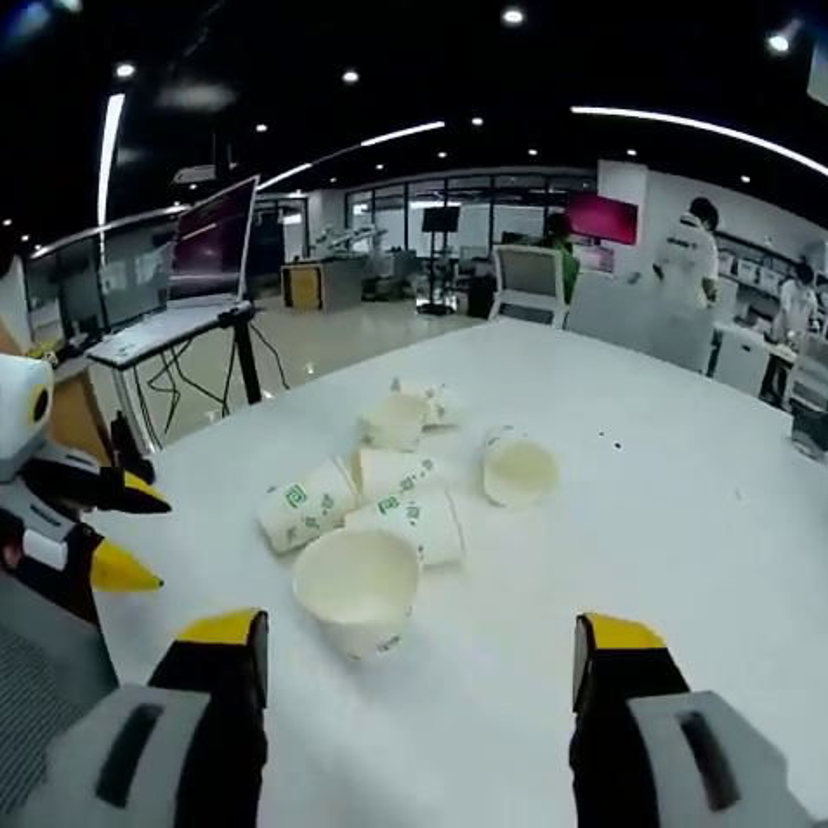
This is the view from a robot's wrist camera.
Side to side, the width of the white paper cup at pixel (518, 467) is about 7 cm.
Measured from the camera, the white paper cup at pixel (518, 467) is 35 cm away.
